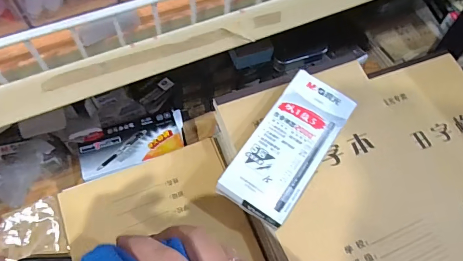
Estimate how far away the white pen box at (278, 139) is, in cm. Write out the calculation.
Endpoints: (326, 84), (245, 210)
Physical span ≈ 14.5 cm
Span in the image = sqrt((326 - 245)^2 + (210 - 84)^2) = 150 px
Focal length ≈ 360 px
Distance = focal length * physical span / span in the image = 360 * 14.5 / 150 = 34.8 cm
